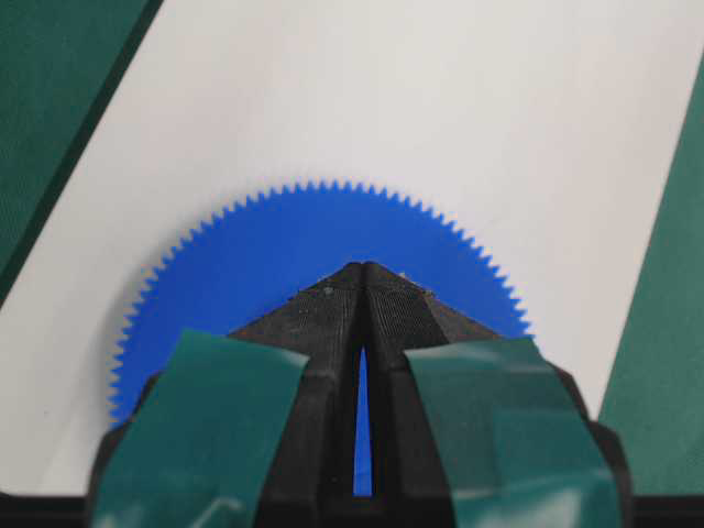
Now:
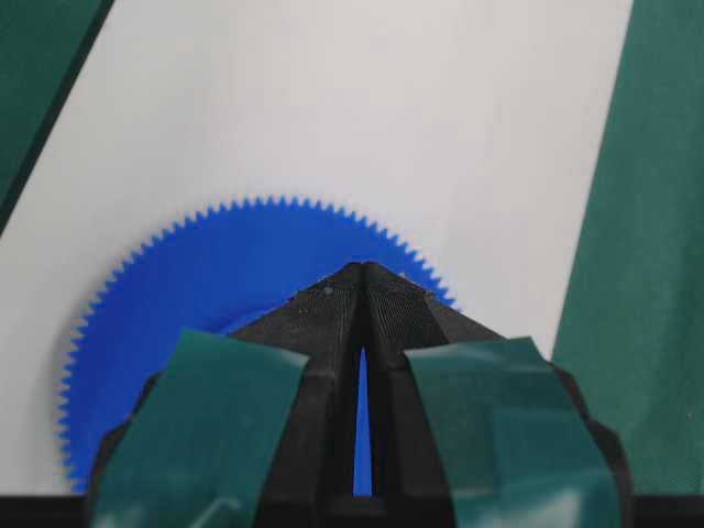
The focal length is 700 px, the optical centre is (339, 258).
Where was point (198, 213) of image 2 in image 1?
[248, 198]
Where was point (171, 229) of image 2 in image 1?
[220, 214]
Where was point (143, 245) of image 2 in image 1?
[192, 231]
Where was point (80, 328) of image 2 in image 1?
[130, 315]
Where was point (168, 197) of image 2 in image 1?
[216, 181]
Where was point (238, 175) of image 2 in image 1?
[287, 158]
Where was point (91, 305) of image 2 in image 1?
[140, 292]
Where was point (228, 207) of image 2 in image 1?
[278, 191]
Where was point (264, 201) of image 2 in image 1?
[316, 186]
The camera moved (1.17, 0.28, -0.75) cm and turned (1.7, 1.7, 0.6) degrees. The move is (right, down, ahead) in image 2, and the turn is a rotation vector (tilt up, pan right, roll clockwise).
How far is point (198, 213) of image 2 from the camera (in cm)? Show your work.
Same point in image 1: (248, 198)
Lens distortion: small
Corrected for the turn = (248, 198) rotated by (-1.7, -1.7, -0.6) degrees = (226, 220)
Parallax in x = 226 - 198 = 28 px
Pixels from centre = 226 - 339 = -113 px
Depth = (focal length · move right - pixels from centre · move ahead) / parallax = (700 · 1.17 - (-113) · (-0.75)) / 28 = (819 - 84.75) / 28 = 734.25 / 28 = 26.2 cm
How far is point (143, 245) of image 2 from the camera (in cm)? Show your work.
Same point in image 1: (192, 231)
Lens distortion: small
Corrected for the turn = (192, 231) rotated by (-1.7, -1.7, -0.6) degrees = (170, 253)
Parallax in x = 170 - 143 = 27 px
Pixels from centre = 170 - 339 = -169 px
Depth = (focal length · move right - pixels from centre · move ahead) / parallax = (700 · 1.17 - (-169) · (-0.75)) / 27 = (819 - 126.75) / 27 = 692.25 / 27 = 25.6 cm
